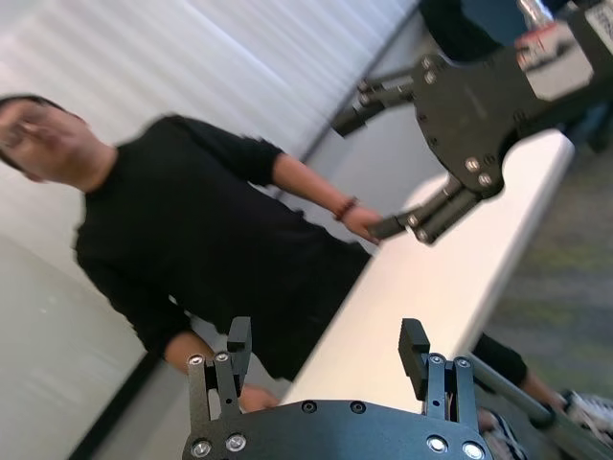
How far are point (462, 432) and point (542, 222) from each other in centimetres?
180.3

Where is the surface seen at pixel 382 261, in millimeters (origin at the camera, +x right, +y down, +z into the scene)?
(163, 55, 761)

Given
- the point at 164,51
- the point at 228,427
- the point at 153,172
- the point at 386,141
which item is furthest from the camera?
the point at 386,141

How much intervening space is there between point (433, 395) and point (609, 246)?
150.9 centimetres

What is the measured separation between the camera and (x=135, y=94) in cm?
127.4

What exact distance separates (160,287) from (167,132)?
0.379m

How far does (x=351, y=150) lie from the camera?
1519 mm

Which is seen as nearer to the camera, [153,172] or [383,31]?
[153,172]

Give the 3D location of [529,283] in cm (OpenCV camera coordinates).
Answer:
(88.9, 19.3, 146.0)

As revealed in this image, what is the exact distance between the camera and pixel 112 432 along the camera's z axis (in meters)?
1.172

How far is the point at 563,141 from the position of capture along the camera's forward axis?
0.484m

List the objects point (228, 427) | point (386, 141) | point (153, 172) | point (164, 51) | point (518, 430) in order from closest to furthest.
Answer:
point (228, 427) < point (153, 172) < point (518, 430) < point (164, 51) < point (386, 141)

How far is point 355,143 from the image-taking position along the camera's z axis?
5.014ft

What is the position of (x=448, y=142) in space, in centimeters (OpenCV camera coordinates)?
(8.0, -5.0, 20.4)

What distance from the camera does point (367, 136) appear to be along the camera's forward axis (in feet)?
5.075

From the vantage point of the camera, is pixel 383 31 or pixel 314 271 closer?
pixel 314 271

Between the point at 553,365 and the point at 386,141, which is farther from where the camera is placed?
the point at 386,141

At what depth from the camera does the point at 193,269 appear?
86.9 cm

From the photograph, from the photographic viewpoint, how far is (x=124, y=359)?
1.202 m

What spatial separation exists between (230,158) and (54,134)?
15.17 inches

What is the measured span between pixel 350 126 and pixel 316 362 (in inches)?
22.18

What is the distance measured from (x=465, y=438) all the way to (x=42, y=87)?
1.491m

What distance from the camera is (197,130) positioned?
0.937 metres
